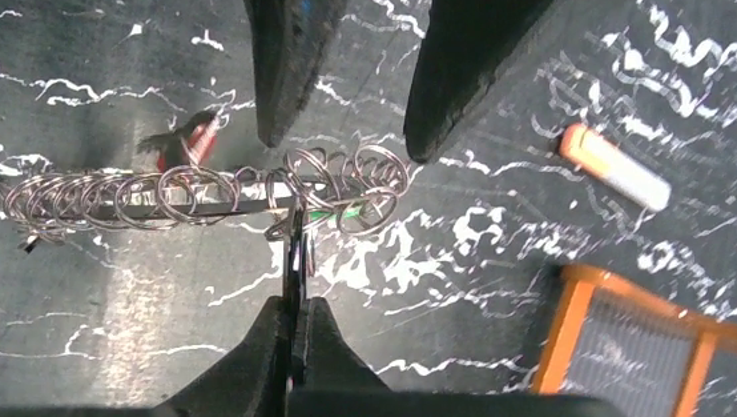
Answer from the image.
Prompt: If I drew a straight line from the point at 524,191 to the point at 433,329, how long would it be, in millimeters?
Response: 116 mm.

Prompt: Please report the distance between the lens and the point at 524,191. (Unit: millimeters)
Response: 407 mm.

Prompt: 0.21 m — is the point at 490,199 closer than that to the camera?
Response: No.

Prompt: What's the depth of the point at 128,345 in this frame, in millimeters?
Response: 277 mm.

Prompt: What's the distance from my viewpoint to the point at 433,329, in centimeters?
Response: 37.3 cm.

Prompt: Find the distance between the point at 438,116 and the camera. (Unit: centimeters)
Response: 14.9 cm.

